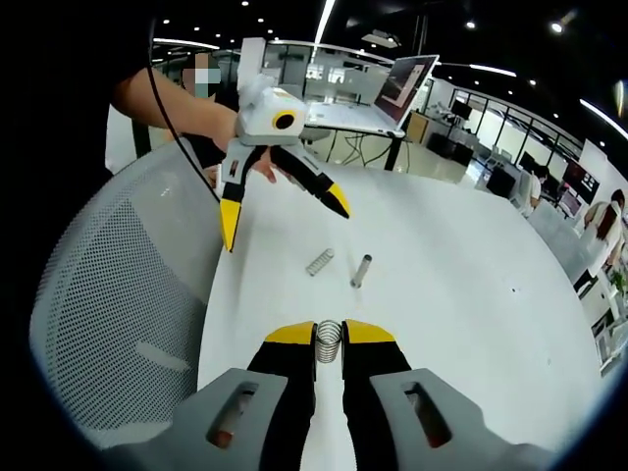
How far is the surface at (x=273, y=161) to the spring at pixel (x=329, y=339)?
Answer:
24.1 cm or so.
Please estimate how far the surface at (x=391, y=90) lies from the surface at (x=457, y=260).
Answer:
Somewhere around 55.7 cm.
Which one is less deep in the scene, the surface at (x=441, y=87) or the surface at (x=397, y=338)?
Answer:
The closer one is the surface at (x=397, y=338).
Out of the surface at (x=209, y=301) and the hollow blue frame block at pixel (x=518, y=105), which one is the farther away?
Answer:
I'd need a view that shows the hollow blue frame block, and this one doesn't.
